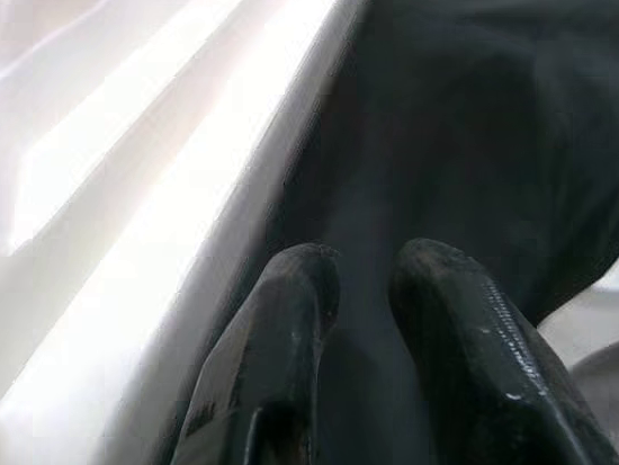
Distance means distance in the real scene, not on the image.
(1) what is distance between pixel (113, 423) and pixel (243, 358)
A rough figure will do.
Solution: 5 cm.
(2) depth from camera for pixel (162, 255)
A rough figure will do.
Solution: 11 cm.
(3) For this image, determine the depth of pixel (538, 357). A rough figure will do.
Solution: 6 cm.
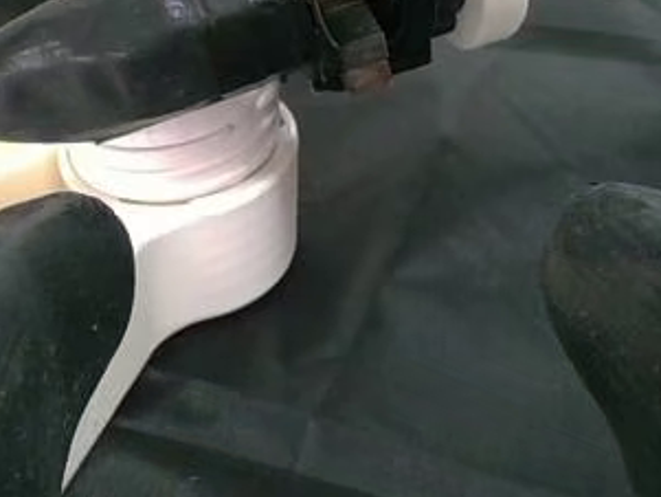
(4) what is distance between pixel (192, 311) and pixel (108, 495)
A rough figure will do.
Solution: 4 cm.
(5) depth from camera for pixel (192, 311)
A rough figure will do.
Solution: 20 cm.
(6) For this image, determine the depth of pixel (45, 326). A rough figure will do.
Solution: 7 cm.
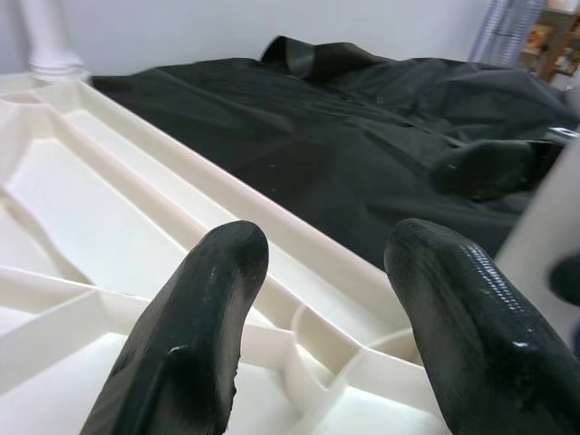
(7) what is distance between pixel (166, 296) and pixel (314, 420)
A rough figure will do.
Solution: 11 cm.
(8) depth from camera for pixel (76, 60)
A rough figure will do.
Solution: 44 cm.
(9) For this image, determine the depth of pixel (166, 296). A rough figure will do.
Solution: 7 cm.
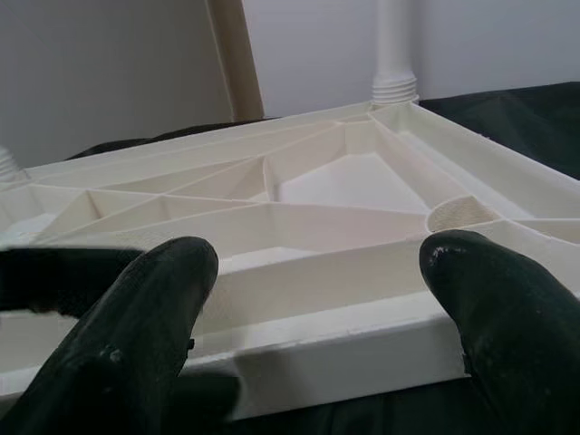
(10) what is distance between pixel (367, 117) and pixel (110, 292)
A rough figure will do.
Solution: 31 cm.
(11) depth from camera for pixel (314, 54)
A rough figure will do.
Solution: 51 cm.
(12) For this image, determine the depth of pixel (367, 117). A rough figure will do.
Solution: 34 cm.
